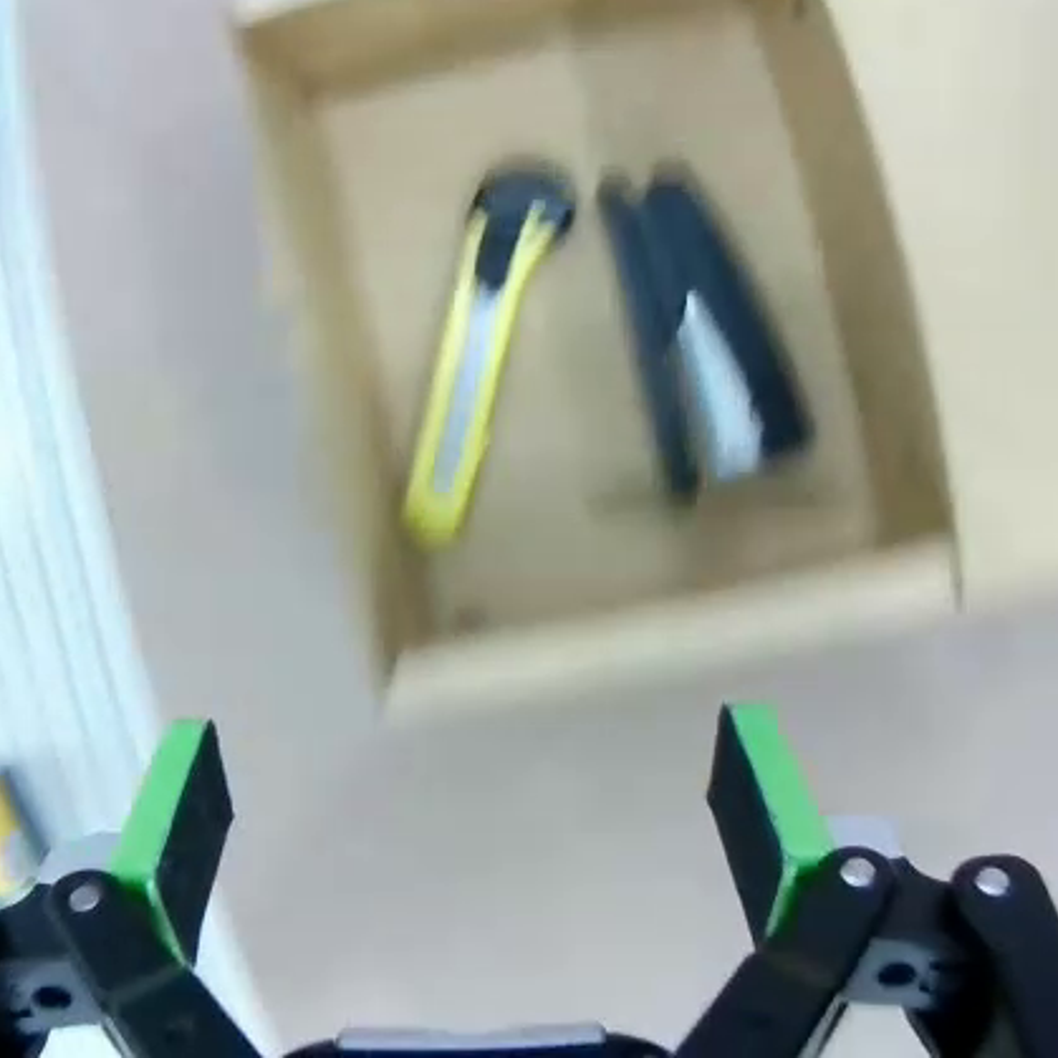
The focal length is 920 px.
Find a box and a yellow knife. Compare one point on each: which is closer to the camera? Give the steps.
Box: at (657, 635), depth ≈ 25.7 cm
Yellow knife: at (475, 364), depth ≈ 34.1 cm
Compare the depths: 25.7 < 34.1
Answer: box
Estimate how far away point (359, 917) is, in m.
0.377
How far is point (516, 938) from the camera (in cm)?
36.7
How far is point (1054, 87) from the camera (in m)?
0.223
